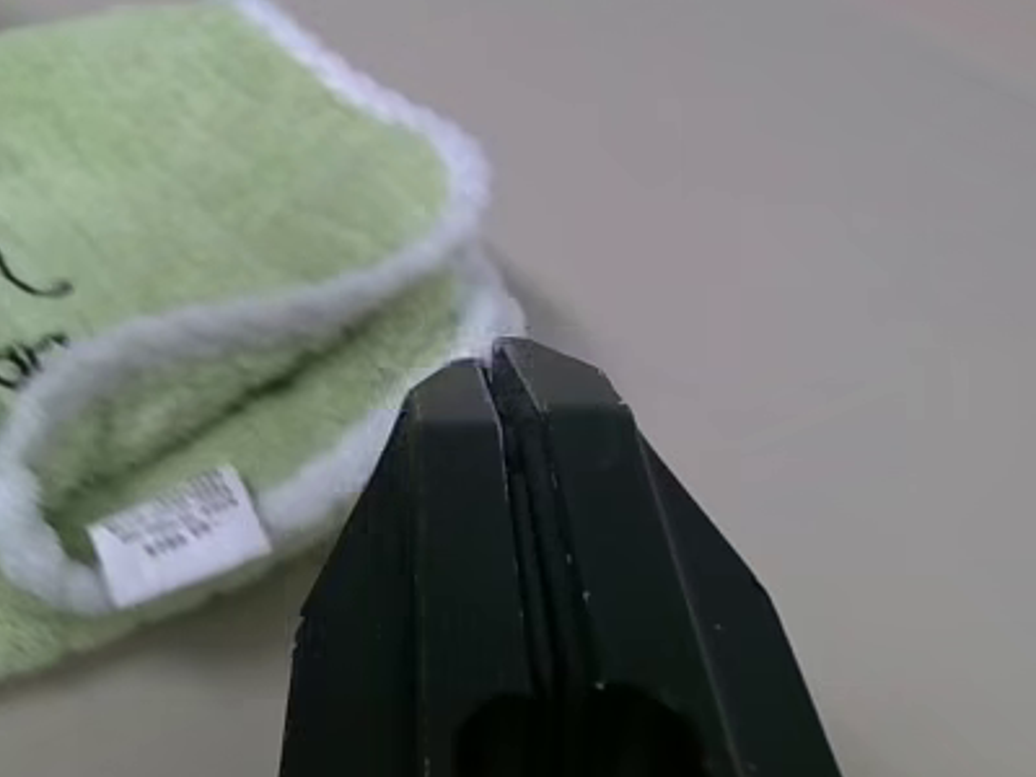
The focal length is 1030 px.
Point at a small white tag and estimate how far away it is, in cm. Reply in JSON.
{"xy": [177, 537], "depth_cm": 15.7}
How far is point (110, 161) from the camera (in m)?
0.229
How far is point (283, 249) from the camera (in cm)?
20.8
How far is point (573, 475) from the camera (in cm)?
7.1
